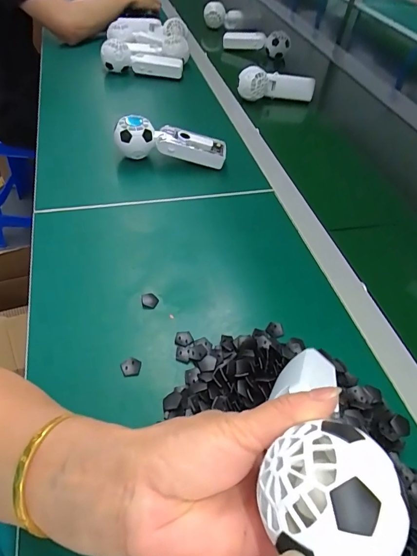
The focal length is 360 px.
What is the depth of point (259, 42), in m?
0.943
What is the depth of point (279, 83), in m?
0.755
